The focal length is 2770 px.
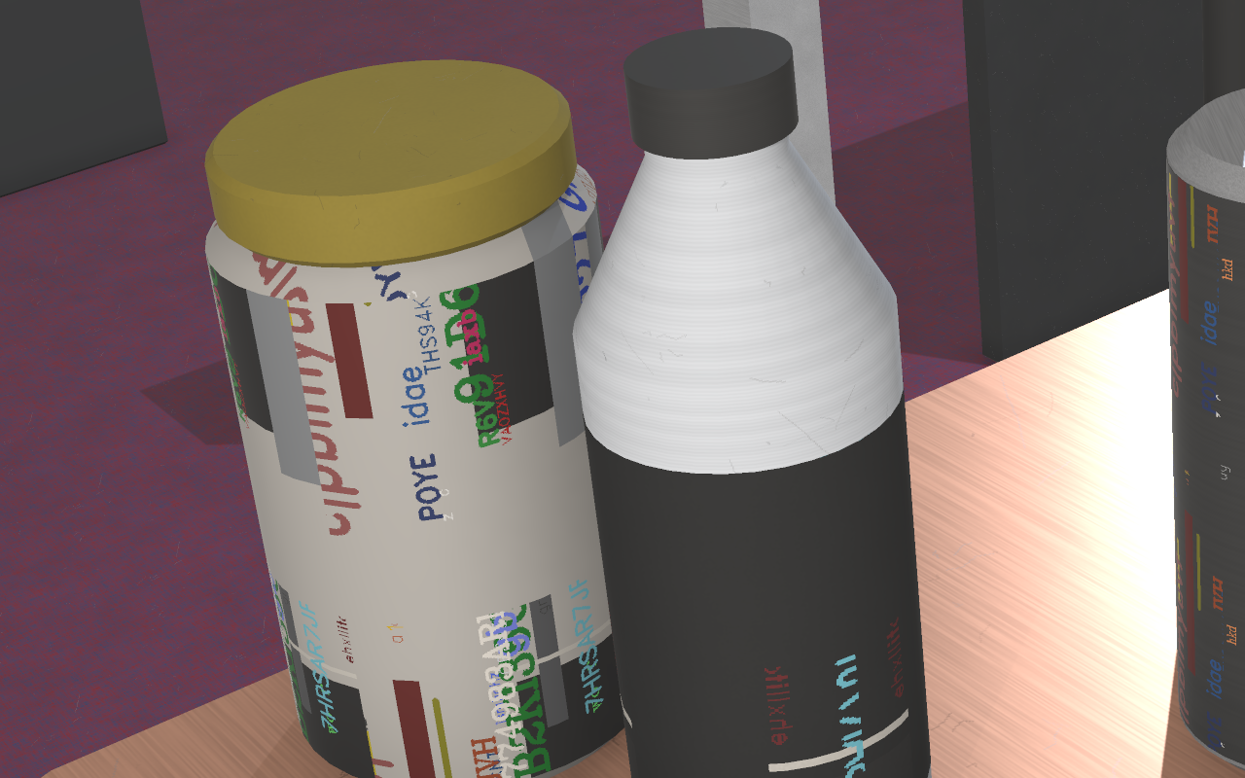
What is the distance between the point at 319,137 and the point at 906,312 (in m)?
2.362

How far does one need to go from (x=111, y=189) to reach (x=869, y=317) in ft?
9.918

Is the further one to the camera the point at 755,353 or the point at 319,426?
the point at 319,426

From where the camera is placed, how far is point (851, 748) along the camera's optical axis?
523mm

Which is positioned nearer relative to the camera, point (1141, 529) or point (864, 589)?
point (864, 589)

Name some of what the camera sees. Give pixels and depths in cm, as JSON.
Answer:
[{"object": "jar", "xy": [420, 413], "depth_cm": 53.6}]

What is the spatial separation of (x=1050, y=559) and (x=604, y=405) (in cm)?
17.9

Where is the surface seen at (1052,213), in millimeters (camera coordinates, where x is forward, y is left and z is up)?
(2715, -423, 172)

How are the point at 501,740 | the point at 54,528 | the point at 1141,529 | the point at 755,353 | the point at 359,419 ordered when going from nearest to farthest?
the point at 755,353 < the point at 359,419 < the point at 501,740 < the point at 1141,529 < the point at 54,528

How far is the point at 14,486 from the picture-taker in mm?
2761

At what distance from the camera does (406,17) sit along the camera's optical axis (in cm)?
387.7

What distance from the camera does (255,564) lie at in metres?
2.570

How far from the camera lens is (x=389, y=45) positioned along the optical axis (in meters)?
3.782

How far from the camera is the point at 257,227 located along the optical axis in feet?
1.741

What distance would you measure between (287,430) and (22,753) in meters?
1.863

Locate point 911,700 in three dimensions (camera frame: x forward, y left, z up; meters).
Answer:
(0.533, -0.056, -0.060)

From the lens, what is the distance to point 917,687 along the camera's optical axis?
53.6 centimetres

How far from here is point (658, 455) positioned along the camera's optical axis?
0.495 metres
